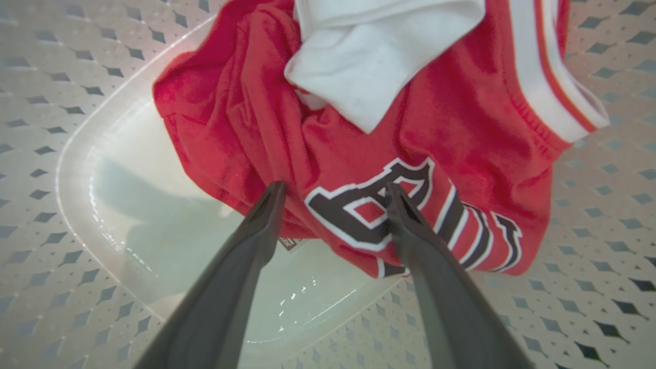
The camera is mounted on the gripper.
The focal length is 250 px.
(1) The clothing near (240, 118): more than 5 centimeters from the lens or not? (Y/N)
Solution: Y
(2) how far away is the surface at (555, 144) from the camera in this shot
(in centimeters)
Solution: 10.3 centimeters
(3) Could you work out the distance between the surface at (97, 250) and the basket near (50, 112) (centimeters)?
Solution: 7.0 centimeters
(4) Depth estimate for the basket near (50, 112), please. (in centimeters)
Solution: 9.0 centimeters
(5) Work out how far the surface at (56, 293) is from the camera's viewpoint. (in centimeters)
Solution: 9.7 centimeters
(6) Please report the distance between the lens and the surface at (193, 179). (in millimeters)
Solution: 125 millimeters
